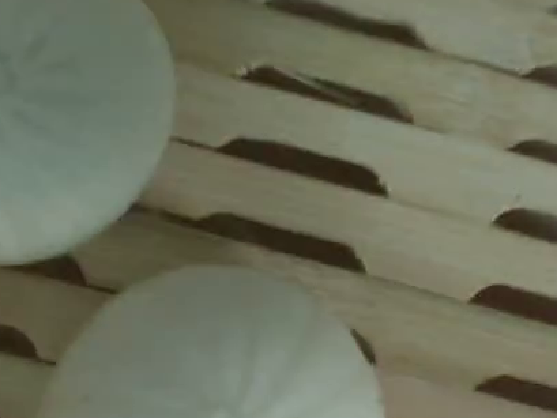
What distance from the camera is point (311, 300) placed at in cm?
19.2

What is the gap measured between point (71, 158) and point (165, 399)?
0.039 meters

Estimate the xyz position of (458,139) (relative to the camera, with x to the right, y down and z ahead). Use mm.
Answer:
(31, -12, 212)

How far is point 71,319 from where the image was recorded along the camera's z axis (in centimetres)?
20.4

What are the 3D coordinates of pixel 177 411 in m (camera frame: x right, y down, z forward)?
(-0.014, 0.028, 0.174)

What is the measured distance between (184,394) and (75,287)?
0.038 meters

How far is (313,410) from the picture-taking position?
178 millimetres

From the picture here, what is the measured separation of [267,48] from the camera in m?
0.216

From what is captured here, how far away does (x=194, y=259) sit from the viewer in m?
0.208

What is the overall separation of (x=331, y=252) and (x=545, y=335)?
1.51 inches

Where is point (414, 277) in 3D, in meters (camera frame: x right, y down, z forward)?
(0.023, 0.011, 0.208)

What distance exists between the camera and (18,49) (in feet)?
0.617

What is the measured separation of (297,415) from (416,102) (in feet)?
0.211

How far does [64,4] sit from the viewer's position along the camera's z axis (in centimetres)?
19.3

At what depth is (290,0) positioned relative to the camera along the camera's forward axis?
22.0cm

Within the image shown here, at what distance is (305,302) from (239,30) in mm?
54

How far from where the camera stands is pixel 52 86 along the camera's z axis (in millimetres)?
187
